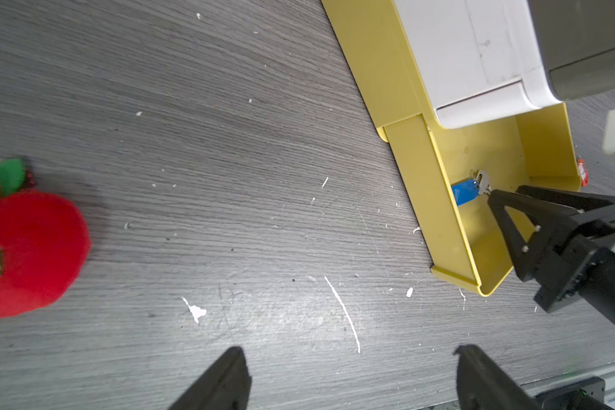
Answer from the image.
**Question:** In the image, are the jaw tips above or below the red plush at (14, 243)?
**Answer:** below

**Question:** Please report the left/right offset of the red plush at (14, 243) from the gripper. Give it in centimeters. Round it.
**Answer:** 15 centimeters to the left

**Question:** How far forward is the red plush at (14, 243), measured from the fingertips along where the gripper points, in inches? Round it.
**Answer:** 2 inches

